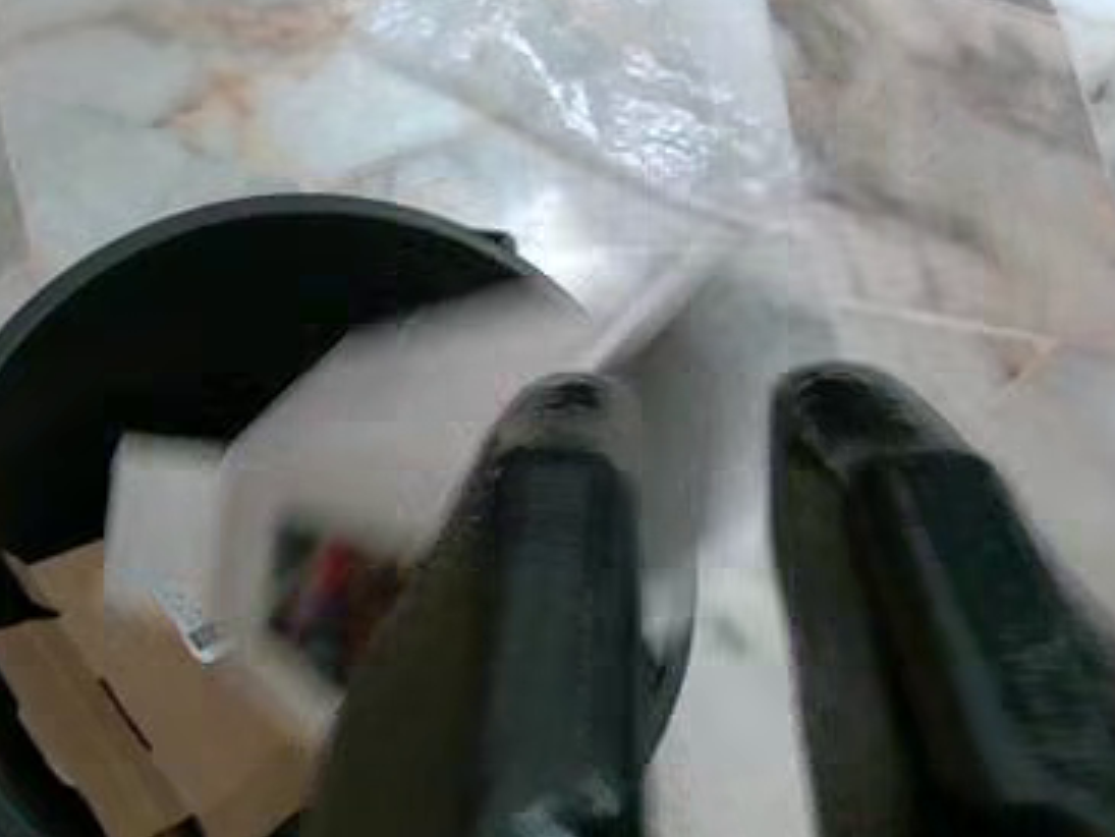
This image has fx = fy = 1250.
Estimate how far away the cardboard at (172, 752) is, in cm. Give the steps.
Real size ≈ 14.1 cm
Edge pixels: (24, 623), (268, 836)
Size in the image = sqrt((268 - 24)^2 + (836 - 623)^2) = 324 px
Depth = focal length * real size / size in the image = 1250 * 14.1 / 324 = 54.4 cm
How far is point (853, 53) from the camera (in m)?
1.012
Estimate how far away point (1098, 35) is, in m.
1.131
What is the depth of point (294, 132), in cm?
83.2
